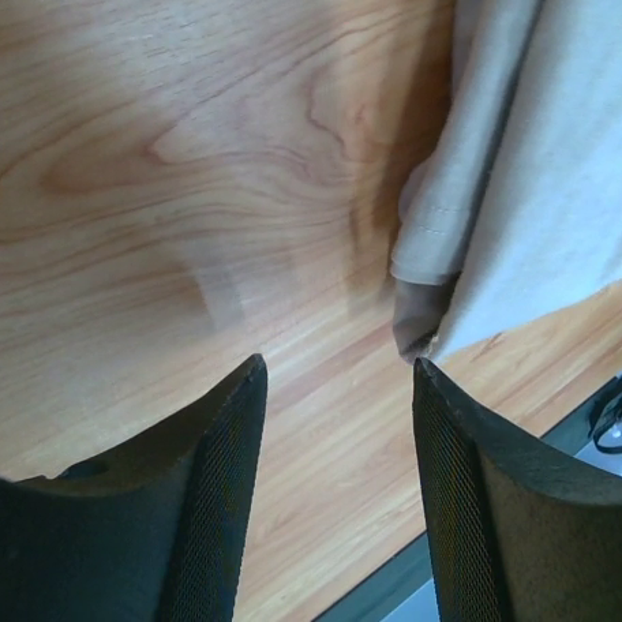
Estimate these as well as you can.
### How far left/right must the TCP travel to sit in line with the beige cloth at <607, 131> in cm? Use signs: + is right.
7.9

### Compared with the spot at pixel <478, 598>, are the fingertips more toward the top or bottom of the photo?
top

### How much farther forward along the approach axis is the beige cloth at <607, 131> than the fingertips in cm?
5.8

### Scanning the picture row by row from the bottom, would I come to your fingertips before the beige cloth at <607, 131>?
yes

